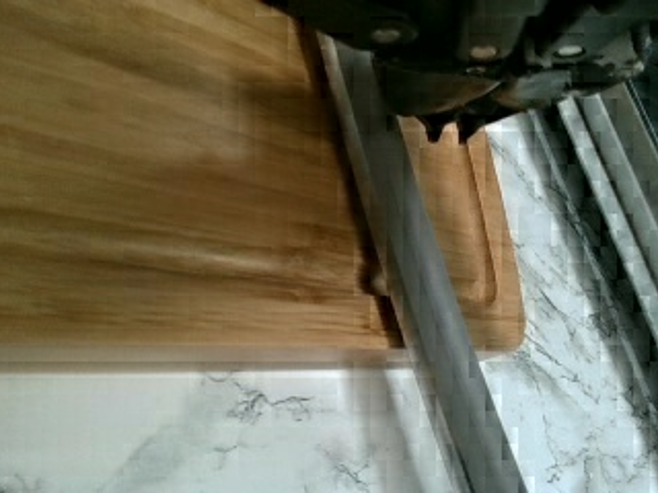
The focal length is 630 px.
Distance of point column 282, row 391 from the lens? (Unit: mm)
160 millimeters
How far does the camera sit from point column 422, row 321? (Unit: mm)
157 millimeters
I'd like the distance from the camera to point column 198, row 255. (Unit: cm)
13.6 centimeters
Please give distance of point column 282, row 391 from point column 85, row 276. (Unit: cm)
6.2 centimeters
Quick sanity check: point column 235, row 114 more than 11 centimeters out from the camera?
yes
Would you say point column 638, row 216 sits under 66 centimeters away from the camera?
yes
